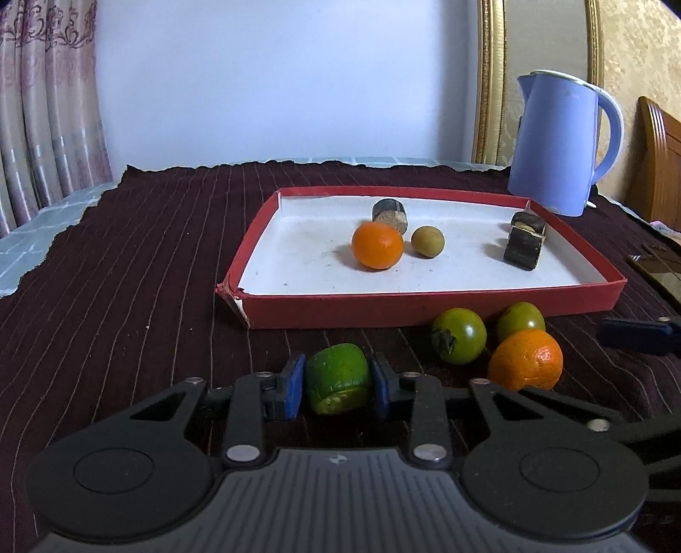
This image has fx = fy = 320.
which of the point at 327,230 and the lime seen at 337,379 does the camera see from farther away
Return JSON. Answer: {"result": "point at 327,230"}
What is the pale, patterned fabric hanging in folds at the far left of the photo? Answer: It is a curtain.
how far is the red tray seen at 426,304 from the point at 198,158 in real life
In mm, please. Return JSON. Answer: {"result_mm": 959}
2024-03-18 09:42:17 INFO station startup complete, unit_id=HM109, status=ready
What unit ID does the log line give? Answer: HM109
Which is nearer to the camera, would you say: the red tray seen at 426,304 or the point at 389,62? Return JSON. Answer: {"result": "red tray seen at 426,304"}
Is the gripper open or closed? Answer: The gripper is closed around a green object.
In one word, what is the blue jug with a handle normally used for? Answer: Pouring
Estimate how far the point at 389,62 lies from the lime seen at 337,379 in the physical scene. In mm, please. Return JSON. Answer: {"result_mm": 883}
